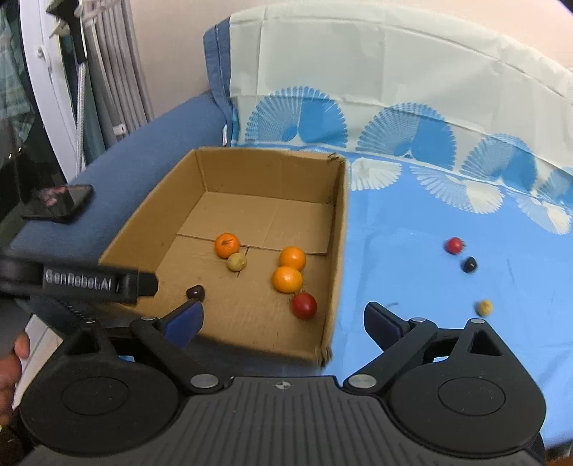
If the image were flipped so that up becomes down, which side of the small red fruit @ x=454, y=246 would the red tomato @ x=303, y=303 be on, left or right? Left
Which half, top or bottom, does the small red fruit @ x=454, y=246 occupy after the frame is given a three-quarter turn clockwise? Top
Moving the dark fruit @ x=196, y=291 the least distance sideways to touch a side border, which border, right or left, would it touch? Left
